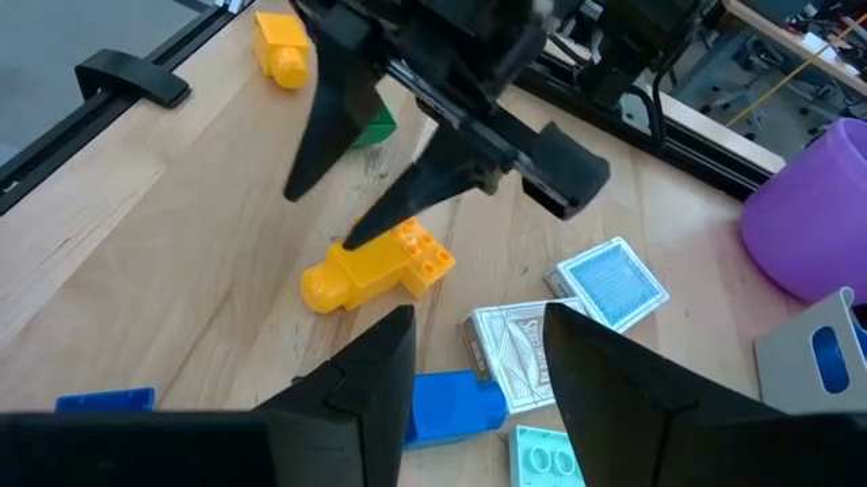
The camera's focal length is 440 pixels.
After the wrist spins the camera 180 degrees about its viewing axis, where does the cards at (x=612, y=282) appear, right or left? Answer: left
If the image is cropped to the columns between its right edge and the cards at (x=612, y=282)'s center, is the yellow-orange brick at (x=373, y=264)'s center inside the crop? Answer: no
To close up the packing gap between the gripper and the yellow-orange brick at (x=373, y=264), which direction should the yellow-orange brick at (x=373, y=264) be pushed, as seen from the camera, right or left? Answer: right
